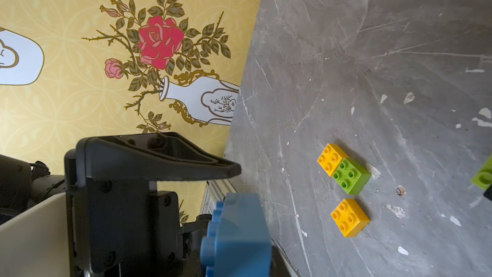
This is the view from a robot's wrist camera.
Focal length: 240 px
The yellow brick at column 348, row 215 has a width of 35 millimeters.
From the viewpoint of this photo, the yellow brick at column 348, row 215 is 288 millimeters away.
The camera's distance to the green brick at column 350, row 174 comes out to 296 millimeters.
